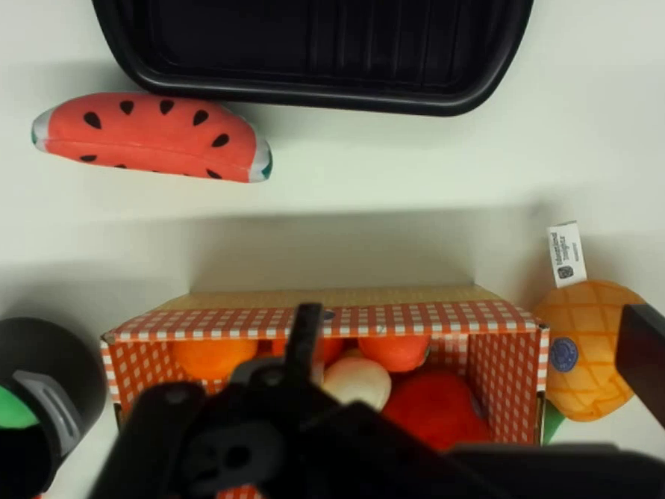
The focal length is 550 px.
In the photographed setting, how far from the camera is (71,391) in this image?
15.29 inches

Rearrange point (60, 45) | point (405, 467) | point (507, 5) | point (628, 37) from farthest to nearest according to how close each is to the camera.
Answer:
point (60, 45), point (628, 37), point (507, 5), point (405, 467)

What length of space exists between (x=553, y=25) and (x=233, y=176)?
0.740ft

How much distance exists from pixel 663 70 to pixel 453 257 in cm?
18.6

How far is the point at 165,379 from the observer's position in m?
0.402

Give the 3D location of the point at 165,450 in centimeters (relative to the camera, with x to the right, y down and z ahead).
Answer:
(-2.8, 3.4, 9.4)

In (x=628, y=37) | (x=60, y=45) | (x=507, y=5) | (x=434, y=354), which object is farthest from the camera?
(x=434, y=354)

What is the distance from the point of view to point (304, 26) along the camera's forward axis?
0.354 meters

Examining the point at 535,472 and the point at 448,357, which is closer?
the point at 535,472

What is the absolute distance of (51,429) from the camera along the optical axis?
1.214 ft

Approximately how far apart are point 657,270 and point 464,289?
0.490 feet

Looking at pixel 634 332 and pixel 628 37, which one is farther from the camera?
pixel 628 37

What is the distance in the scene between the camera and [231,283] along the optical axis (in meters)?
0.425

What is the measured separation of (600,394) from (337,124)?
0.247 m

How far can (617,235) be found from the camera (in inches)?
15.43

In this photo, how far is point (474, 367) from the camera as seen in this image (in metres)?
0.412

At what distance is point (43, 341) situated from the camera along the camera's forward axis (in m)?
0.412

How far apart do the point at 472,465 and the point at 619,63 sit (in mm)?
348

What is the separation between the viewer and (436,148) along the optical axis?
37.8 cm

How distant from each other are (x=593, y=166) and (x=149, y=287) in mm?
340

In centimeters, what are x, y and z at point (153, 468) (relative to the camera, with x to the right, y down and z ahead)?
(-2.9, 3.6, 9.0)

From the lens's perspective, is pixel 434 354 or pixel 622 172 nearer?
pixel 622 172

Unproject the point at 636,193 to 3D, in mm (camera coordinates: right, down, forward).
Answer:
(217, -40, 380)
